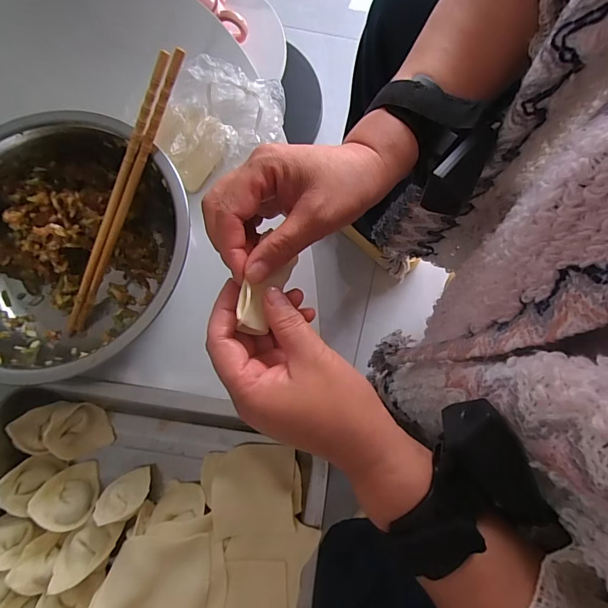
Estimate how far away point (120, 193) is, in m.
0.300
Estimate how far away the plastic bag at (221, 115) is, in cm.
35.7
